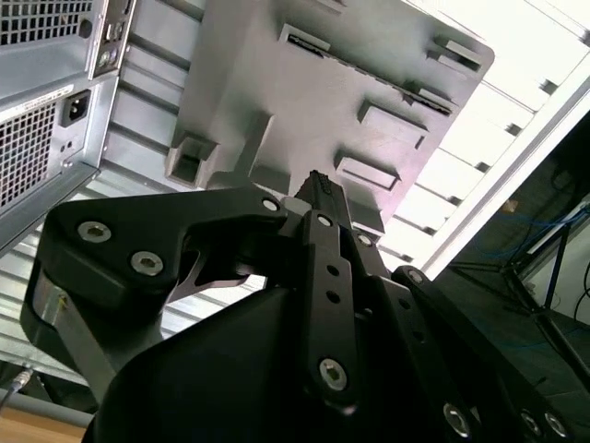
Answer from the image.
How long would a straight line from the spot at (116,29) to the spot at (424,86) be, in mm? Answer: 236
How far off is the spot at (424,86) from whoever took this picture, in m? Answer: 0.292
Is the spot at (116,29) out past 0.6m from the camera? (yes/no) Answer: no
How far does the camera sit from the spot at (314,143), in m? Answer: 0.321
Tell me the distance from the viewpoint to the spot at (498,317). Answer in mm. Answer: 1531
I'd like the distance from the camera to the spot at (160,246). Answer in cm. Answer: 8.1
